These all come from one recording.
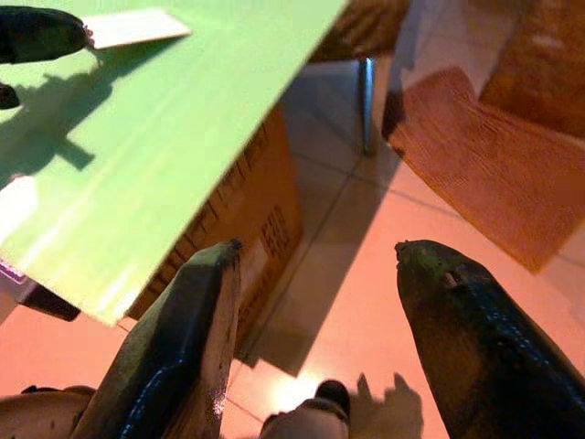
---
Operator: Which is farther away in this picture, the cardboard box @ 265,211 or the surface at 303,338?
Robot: surface at 303,338
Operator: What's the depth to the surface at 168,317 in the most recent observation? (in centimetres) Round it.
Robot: 7
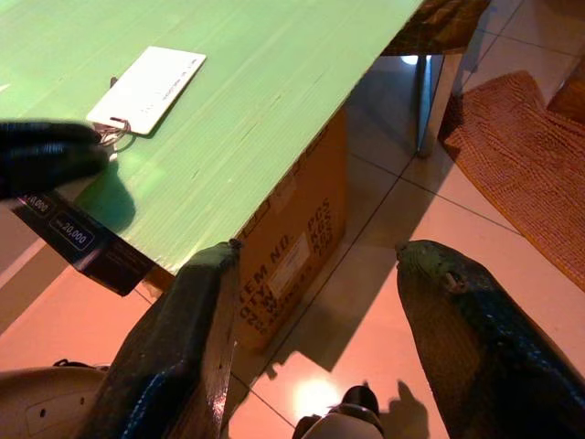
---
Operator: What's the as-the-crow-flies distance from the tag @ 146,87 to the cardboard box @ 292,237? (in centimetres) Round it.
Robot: 33
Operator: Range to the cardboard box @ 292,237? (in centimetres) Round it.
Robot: 55
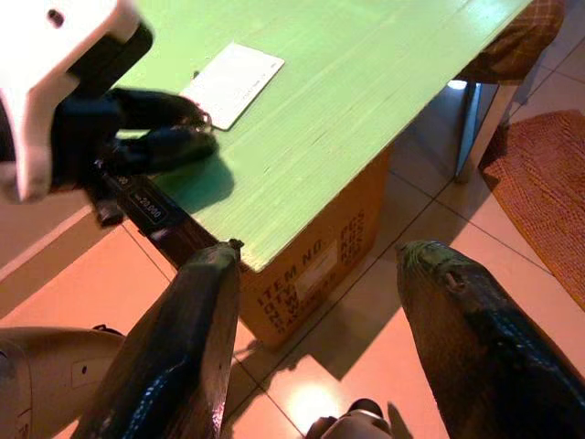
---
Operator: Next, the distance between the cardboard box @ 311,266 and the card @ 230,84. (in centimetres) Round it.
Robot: 36
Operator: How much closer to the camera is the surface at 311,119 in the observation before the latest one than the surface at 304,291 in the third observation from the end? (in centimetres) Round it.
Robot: 55
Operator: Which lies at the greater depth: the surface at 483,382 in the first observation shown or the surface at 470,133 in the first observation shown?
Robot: surface at 470,133 in the first observation shown
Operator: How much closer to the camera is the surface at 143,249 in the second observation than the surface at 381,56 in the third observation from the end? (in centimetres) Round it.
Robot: 43
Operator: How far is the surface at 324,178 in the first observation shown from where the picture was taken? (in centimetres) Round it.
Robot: 87
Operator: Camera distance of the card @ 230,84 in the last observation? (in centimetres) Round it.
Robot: 28
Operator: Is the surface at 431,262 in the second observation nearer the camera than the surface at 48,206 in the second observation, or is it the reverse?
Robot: surface at 431,262 in the second observation
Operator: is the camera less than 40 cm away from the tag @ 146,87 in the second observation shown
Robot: Yes.
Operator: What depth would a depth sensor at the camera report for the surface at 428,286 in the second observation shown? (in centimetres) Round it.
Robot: 8
